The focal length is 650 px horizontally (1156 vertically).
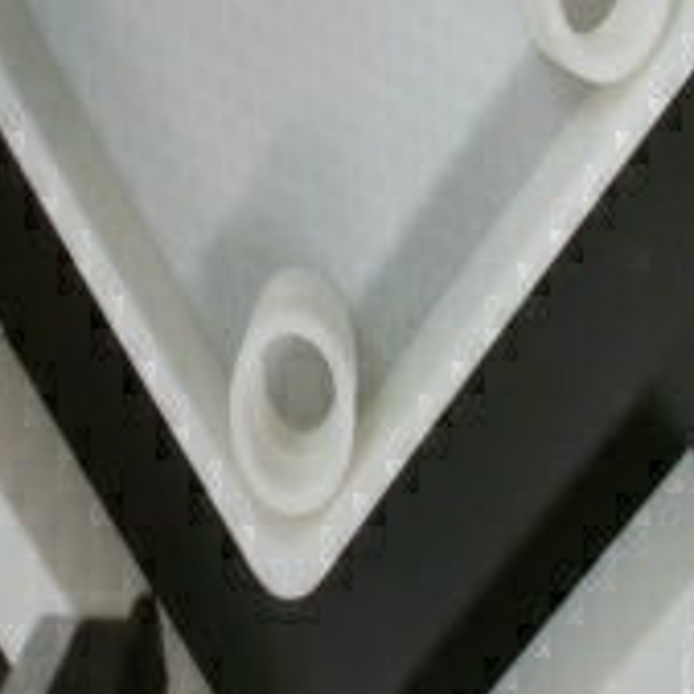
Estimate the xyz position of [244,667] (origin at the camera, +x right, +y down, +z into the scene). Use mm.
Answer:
(-34, 59, 219)

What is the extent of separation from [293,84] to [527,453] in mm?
97

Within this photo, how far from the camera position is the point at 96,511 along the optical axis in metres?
0.20

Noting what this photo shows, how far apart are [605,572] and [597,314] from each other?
48 millimetres

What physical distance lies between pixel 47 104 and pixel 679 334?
18.4 cm

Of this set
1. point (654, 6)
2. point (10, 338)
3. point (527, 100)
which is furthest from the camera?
point (10, 338)

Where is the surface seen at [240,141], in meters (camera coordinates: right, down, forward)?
(-0.030, -0.033, 0.186)

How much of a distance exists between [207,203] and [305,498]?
57 millimetres

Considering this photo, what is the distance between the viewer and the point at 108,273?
6.61 inches

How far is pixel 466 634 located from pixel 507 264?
0.272 feet

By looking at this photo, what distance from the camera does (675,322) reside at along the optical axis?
0.19 meters

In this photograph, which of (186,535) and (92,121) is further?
(186,535)

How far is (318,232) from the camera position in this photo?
0.622 feet

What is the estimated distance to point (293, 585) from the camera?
0.18 metres

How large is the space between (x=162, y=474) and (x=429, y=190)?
96mm

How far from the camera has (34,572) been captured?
18.4 centimetres

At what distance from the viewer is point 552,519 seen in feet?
0.68

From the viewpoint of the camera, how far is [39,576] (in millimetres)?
184

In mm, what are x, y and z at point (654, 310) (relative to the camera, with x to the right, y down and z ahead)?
(95, -6, 194)

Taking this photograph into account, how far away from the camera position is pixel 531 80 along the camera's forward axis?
7.04 inches

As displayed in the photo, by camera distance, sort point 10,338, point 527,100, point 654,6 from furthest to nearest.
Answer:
point 10,338 → point 527,100 → point 654,6

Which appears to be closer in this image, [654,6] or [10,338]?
[654,6]
